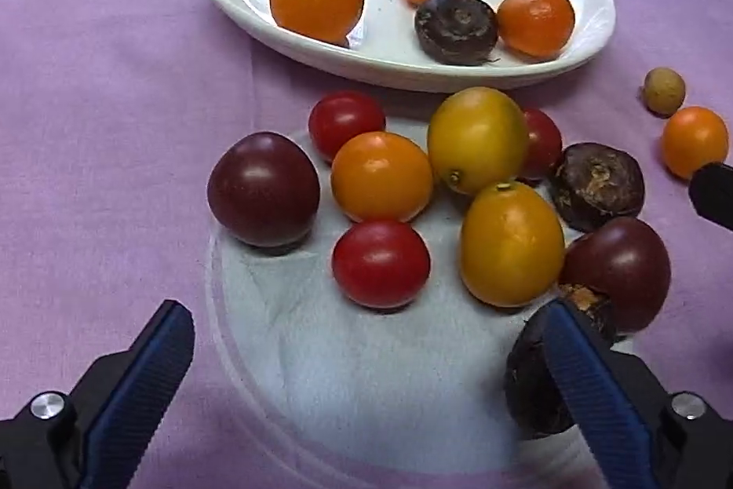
**Question:** From the camera's perspective, is 'to the right of the small red tomato near column 381, row 262' a wrong description of where the small beige fruit near column 664, row 92 is?
Options: no | yes
**Answer:** no

**Question:** If a depth map placed the small beige fruit near column 664, row 92 at the distance where the small red tomato near column 381, row 262 really is, would the mapped distance for the small beige fruit near column 664, row 92 be too low or too high?
Options: too low | too high
**Answer:** too low

**Question:** If the small beige fruit near column 664, row 92 and the small red tomato near column 381, row 262 were packed in a box in reverse order from how the photo shows them, which side would the small red tomato near column 381, row 262 be on, left or right?
Options: left | right
**Answer:** right

**Question:** Would a camera move just long enough to touch the small beige fruit near column 664, row 92 be too short to touch the small red tomato near column 381, row 262?
Options: yes | no
**Answer:** no

